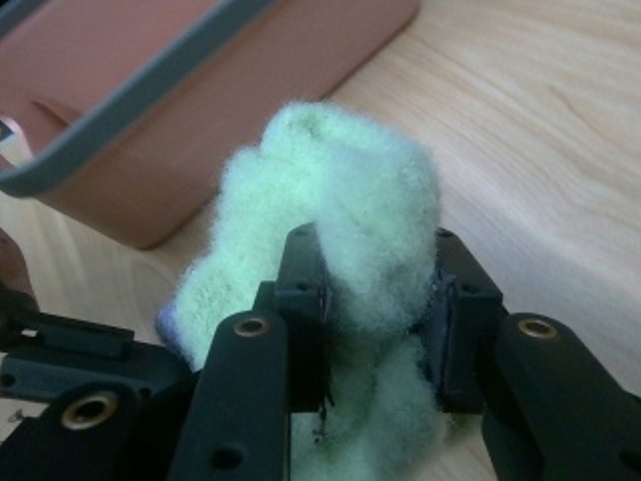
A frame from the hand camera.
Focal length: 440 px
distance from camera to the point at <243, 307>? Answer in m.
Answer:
The camera is 0.093 meters from the point at <243, 307>.
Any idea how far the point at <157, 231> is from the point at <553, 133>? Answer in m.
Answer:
The distance is about 0.215 meters.
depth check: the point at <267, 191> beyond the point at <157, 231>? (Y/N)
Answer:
N
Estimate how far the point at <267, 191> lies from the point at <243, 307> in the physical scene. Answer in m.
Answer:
I'd say 0.025 meters.
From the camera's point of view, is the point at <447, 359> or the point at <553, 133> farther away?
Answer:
The point at <553, 133> is the more distant one.
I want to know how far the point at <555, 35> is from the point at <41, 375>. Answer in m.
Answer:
Straight line: 0.268 meters.
